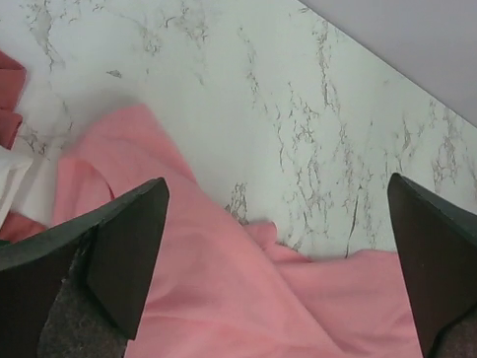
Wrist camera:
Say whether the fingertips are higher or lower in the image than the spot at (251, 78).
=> Lower.
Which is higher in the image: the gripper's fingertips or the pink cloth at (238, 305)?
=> The gripper's fingertips.
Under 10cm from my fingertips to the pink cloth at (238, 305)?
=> No.
